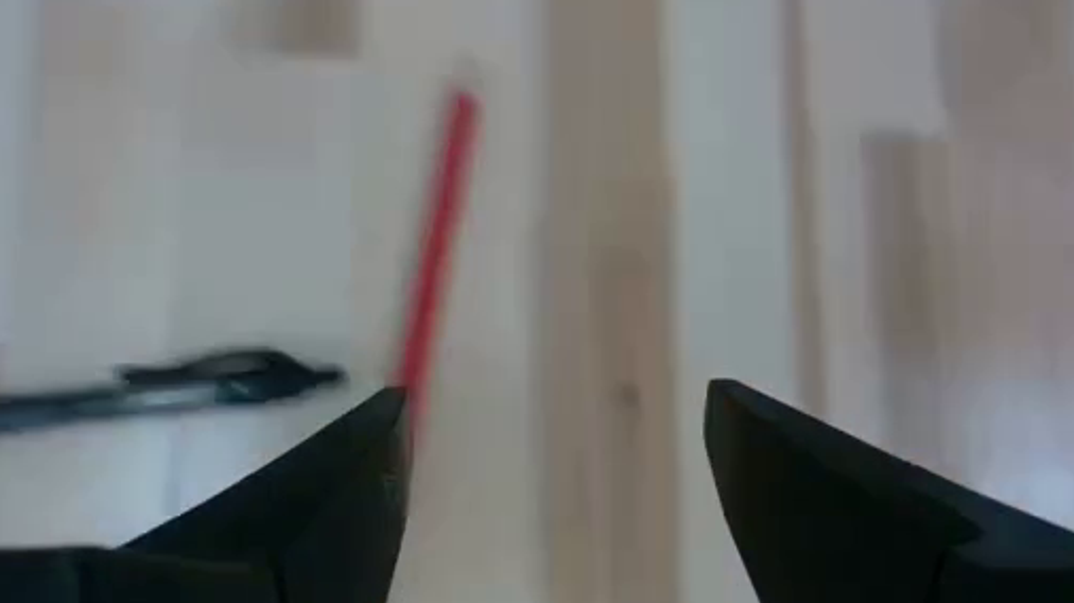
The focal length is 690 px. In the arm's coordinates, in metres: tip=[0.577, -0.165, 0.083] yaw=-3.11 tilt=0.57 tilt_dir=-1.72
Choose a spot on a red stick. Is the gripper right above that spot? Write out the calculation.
Red stick: at (459, 128)
Spot straight below the gripper: (499, 425)
Offset right in the picture: about -0.011 m
Offset up in the picture: about 0.081 m
Picture right, in the arm's axes = (cos(yaw), sin(yaw)) = (cos(-3.11), sin(-3.11)) = (-1.000, -0.032)
Picture up, in the arm's axes = (-sin(yaw), cos(yaw)) = (0.032, -1.000)
Move = offset right * picture right + offset up * picture up = -0.011 * (-1.000, -0.032) + 0.081 * (0.032, -1.000) = (0.014, -0.081) m
Goal = tip + move = (0.577, -0.165) + (0.014, -0.081) = (0.591, -0.246) m
Length of the move = sqrt(0.014^2 + (-0.081)^2) = 0.082 m
Lined up (within 0.02 m)? 0.082 >= 0.02, so no
